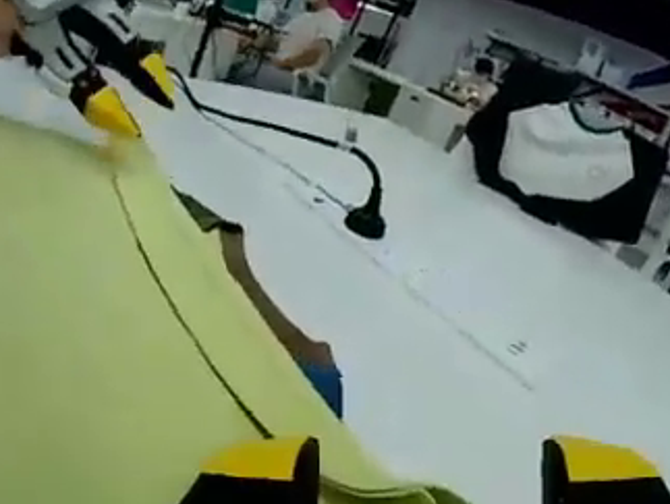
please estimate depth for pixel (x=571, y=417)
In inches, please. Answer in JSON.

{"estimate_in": 9}

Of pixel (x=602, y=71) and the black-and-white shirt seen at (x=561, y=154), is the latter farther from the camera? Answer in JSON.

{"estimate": false}

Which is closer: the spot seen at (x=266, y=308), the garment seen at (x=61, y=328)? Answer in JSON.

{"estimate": "garment"}

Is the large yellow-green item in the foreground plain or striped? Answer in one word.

Plain

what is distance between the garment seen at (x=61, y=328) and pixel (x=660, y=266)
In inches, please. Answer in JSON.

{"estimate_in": 92}

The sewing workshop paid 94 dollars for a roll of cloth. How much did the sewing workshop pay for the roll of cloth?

The workshop paid 94 dollars for the roll of cloth.

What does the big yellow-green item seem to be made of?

Fabric

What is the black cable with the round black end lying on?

The white table

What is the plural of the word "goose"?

The plural of "goose" is "geese".

